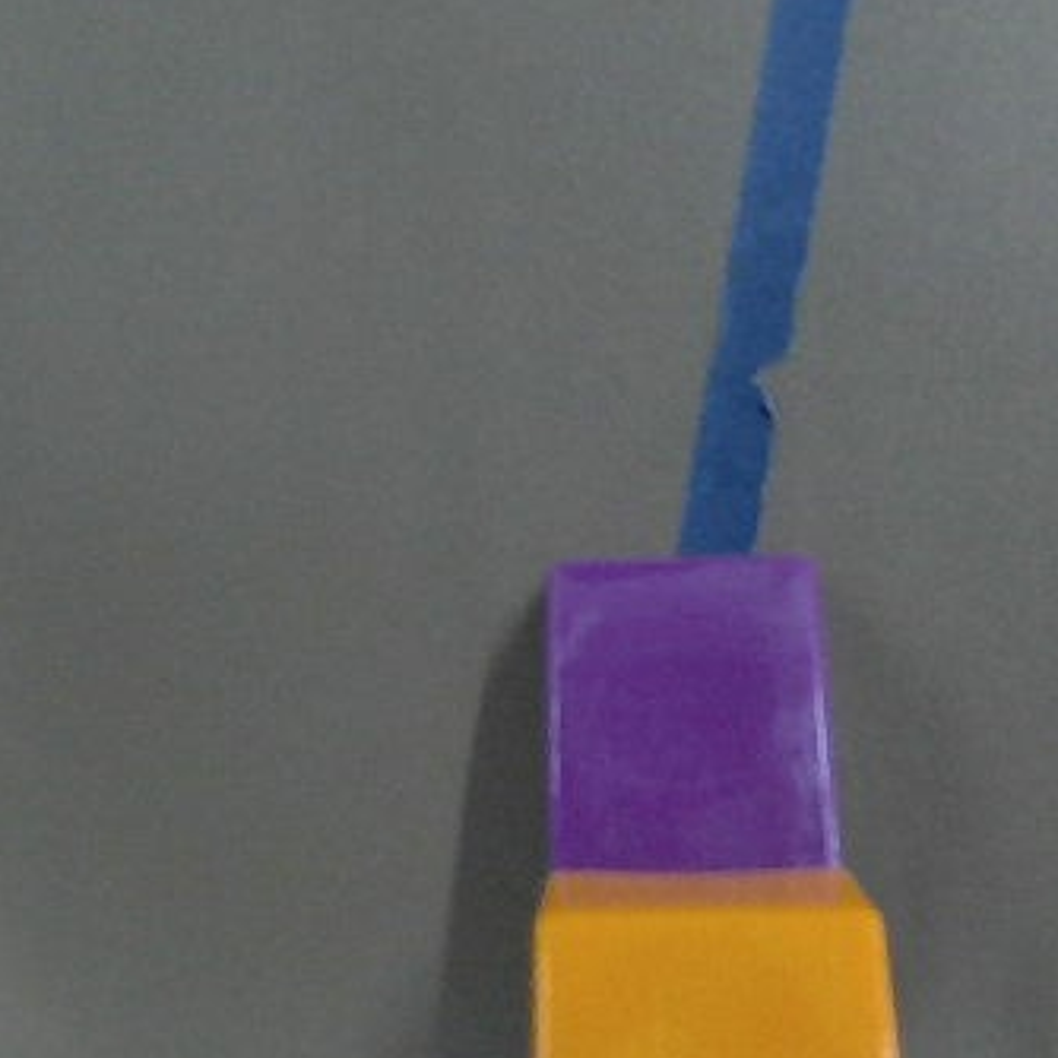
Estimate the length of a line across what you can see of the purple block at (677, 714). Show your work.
Real size ≈ 3.0 cm
Opposite edges: (553, 717), (825, 712)
Apparent size = √((825 − 553)² + (717 − 712)²) = 272 px
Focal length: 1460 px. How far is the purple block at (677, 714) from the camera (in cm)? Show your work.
Depth = focal length × real size ÷ apparent size = 1460 × 3.0 ÷ 272 = 16.1 cm
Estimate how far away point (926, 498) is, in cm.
18.5
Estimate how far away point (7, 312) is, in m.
0.190
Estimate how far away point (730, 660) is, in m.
0.164
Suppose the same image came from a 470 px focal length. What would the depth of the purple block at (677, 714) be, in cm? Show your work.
Depth = focal length × real size ÷ apparent size = 470 × 3.0 ÷ 272 = 5.2 cm
